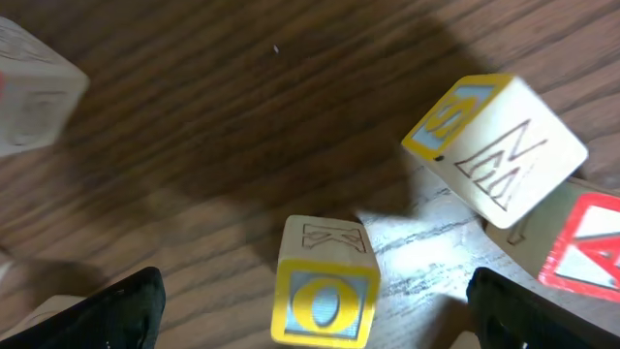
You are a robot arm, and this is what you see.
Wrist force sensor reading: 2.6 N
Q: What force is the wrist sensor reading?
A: 2.6 N
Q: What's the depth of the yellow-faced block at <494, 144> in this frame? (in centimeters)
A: 7.8 cm
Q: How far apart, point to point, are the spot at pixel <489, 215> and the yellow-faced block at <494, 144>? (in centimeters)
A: 2.0 cm
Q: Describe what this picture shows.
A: Several letter blocks, some with yellow or red on their faces, lie on a dark wooden surface, with two black gripper tips at the lower edges of the view.
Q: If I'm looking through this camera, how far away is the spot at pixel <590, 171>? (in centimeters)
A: 11.2 cm
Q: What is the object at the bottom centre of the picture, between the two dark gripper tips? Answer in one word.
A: Block
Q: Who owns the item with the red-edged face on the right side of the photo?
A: The photo can't tell me who owns it.
